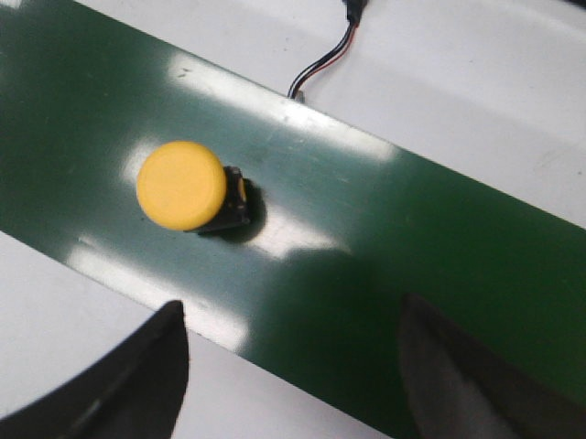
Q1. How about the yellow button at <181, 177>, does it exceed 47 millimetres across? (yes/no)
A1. no

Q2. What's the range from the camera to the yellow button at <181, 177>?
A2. approx. 7.1 inches

